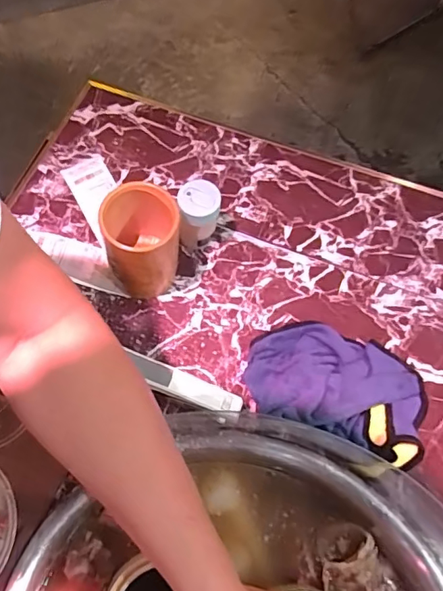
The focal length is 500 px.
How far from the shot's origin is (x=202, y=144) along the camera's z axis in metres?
0.686

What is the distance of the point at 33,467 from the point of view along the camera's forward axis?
490 millimetres

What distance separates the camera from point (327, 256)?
63.2cm

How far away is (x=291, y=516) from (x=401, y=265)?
32.0 cm

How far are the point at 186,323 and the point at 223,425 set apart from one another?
12.4 cm

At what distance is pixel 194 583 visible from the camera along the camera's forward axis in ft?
1.107

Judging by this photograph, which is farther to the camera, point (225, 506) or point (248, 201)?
point (248, 201)

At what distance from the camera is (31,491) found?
1.576 ft

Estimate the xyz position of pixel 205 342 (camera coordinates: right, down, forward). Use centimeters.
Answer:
(-2.0, 5.4, 57.0)

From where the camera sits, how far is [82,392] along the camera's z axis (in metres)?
0.311

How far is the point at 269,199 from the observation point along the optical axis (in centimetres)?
65.7

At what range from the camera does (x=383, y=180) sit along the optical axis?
68.6 cm

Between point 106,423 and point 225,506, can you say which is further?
point 225,506

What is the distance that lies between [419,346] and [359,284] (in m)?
0.095

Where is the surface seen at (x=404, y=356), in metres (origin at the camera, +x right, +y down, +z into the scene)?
(0.198, 0.068, 0.586)

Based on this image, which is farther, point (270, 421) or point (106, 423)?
point (270, 421)

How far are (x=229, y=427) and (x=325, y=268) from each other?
229 mm

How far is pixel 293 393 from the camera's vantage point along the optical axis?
53.2 centimetres

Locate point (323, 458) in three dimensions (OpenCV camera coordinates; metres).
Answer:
(0.100, 0.166, 0.521)

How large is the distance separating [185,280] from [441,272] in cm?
30.5

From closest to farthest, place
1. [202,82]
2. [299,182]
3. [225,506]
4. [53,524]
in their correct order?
[53,524]
[225,506]
[299,182]
[202,82]

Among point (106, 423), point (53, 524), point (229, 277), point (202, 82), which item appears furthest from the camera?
point (202, 82)

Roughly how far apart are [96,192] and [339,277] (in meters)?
0.321
